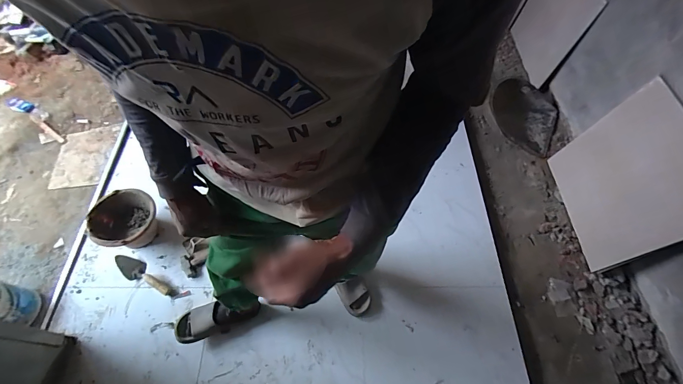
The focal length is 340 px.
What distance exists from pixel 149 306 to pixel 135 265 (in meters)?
0.216

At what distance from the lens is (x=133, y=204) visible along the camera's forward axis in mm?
1536

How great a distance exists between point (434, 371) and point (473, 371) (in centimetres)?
14.7

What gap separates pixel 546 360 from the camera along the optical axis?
4.300 ft

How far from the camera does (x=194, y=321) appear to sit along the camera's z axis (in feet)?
4.064

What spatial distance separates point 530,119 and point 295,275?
191.0cm

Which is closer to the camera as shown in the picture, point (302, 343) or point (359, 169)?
point (359, 169)

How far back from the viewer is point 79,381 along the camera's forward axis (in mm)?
1218

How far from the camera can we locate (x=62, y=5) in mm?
225

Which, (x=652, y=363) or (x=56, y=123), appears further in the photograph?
(x=56, y=123)

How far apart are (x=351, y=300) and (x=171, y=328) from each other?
0.713 meters

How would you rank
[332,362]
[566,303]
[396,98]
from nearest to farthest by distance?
[396,98], [332,362], [566,303]

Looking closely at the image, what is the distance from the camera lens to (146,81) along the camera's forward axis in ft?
0.881

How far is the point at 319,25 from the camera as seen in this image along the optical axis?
0.690 ft

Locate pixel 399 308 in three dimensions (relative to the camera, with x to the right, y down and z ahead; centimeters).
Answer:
(23.6, 47.1, 136.6)

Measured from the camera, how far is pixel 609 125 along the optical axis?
5.035 feet

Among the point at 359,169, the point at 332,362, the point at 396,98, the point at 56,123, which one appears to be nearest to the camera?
the point at 396,98

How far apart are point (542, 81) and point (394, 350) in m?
1.677

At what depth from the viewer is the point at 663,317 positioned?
4.375 ft

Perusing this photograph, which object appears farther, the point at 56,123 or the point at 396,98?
the point at 56,123

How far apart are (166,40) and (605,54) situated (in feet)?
6.458

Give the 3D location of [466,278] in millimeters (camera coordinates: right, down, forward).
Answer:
(538, 374, 1453)

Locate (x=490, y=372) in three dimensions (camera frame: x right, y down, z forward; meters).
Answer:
(0.556, 0.670, 1.256)
